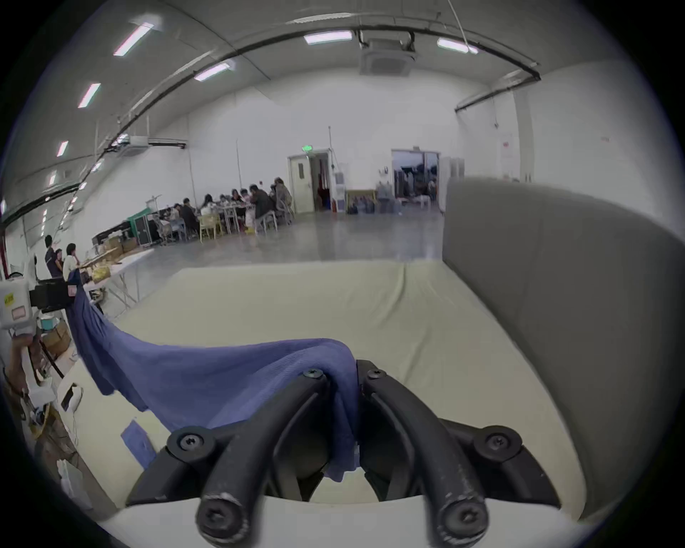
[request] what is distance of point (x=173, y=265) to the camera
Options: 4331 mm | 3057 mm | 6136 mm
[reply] 3057 mm
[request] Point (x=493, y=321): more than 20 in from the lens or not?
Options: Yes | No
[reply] Yes
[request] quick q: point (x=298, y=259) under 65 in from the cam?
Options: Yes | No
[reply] No
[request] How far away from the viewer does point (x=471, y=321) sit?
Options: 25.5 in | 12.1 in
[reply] 25.5 in
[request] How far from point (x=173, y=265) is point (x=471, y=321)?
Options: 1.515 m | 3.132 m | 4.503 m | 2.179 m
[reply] 4.503 m
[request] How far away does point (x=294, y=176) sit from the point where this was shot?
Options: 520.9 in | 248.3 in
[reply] 248.3 in
